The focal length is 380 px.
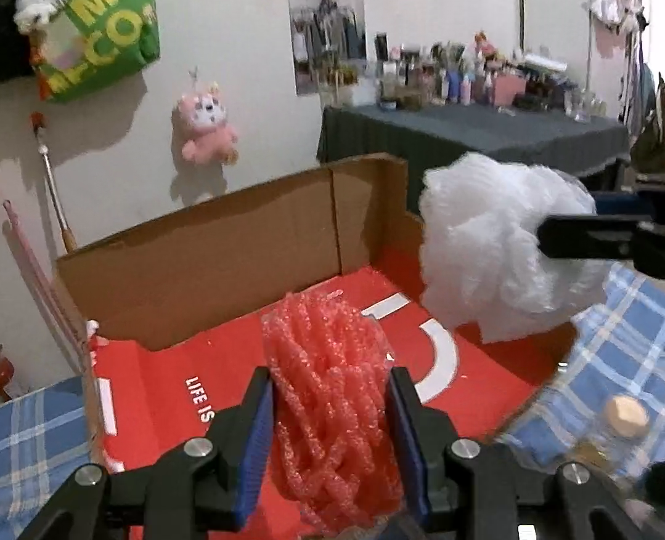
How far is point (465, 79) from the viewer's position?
1.241 m

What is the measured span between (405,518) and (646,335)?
349mm

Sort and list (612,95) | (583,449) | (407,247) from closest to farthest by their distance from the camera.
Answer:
(583,449), (407,247), (612,95)

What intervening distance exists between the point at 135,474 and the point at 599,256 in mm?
169

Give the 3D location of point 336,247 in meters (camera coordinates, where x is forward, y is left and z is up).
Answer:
(0.431, -0.004, 0.025)

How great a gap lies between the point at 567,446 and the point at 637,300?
25.6cm

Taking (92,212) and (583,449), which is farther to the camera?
(92,212)

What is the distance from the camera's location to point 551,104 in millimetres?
1300

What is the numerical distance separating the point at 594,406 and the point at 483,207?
0.852 feet

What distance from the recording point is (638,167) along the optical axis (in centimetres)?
153.9

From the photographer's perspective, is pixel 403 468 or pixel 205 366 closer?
pixel 403 468

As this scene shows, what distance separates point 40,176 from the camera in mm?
834

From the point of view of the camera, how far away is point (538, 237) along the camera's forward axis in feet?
0.459

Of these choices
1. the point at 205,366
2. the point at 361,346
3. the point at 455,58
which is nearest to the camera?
the point at 361,346

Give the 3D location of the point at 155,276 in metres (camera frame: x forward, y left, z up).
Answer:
(0.329, 0.167, -0.005)

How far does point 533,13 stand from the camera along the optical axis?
1419 mm

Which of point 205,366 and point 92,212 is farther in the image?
point 92,212

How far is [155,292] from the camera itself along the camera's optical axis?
0.335m

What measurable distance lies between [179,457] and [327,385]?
4.4 cm

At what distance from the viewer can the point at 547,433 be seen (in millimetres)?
256

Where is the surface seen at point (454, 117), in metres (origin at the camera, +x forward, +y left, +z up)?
(1.047, -0.372, 0.467)

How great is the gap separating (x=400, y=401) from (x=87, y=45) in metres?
0.966

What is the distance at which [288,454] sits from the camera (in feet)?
0.317
